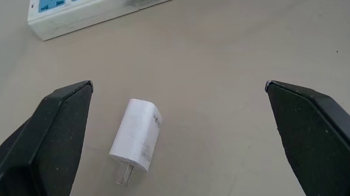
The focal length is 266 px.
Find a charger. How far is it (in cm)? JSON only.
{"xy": [137, 133], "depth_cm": 18.8}
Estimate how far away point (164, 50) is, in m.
0.265
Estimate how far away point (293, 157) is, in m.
0.084
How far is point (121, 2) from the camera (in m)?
0.295
